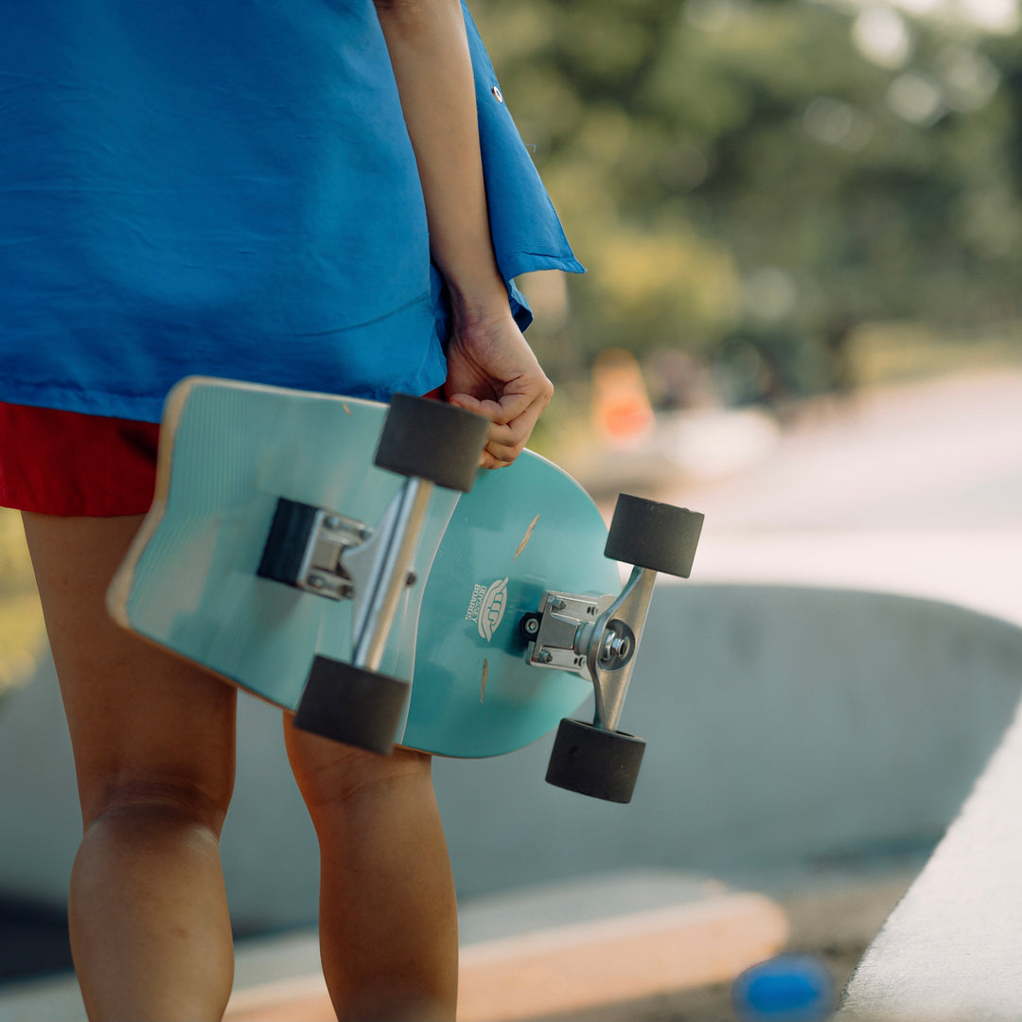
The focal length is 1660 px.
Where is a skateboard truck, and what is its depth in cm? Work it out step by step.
Pixel: (370, 566)
Edges: (321, 731), (422, 400)
Size in pixels = √((422 − 321)² + (731 − 400)²) = 346 px
True size ≈ 23.9 cm
Distance from the camera = focal length × true size / size in pixels = 1660 × 23.9 / 346 = 114.7 cm
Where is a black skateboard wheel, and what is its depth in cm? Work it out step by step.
Pixel: (352, 705)
Edges: (305, 690), (399, 720)
Size in pixels = √((399 − 305)² + (720 − 690)²) = 99 px
True size ≈ 6.8 cm
Distance from the camera = focal length × true size / size in pixels = 1660 × 6.8 / 99 = 114.0 cm
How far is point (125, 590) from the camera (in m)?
1.11
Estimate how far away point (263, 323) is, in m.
1.22
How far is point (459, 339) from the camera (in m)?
1.38
